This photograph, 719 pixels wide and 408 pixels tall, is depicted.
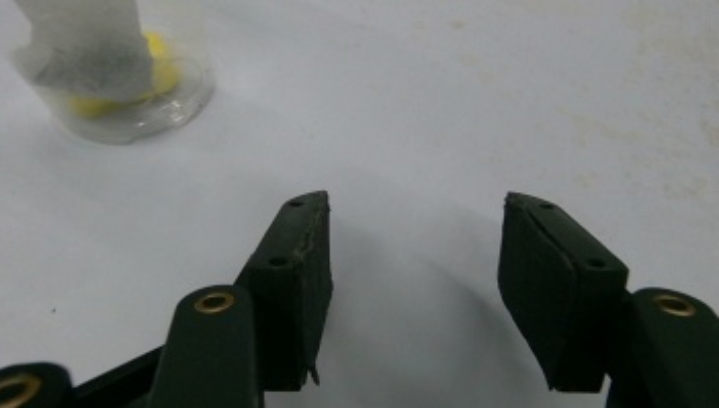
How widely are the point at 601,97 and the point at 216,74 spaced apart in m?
0.14

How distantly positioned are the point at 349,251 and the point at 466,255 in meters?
0.03

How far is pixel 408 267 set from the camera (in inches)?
4.61

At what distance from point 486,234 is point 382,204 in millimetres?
31

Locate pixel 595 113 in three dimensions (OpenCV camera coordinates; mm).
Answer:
(82, -31, 152)

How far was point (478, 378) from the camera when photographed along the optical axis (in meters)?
0.10

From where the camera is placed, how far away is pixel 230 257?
117 mm

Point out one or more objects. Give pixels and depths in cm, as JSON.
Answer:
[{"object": "cup", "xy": [125, 95], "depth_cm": 12.7}]

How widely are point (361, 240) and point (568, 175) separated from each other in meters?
0.07

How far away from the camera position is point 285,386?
7.3cm

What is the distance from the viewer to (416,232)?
123 mm

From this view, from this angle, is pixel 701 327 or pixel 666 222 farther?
pixel 666 222

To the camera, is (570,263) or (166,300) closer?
(570,263)

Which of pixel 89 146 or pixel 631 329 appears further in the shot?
pixel 89 146

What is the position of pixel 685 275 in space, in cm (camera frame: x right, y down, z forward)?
(9.1, 2.0, 11.8)

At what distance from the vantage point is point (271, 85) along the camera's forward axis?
15.3 centimetres

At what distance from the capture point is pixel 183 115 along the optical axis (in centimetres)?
14.2

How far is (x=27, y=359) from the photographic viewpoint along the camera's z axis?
0.10 metres
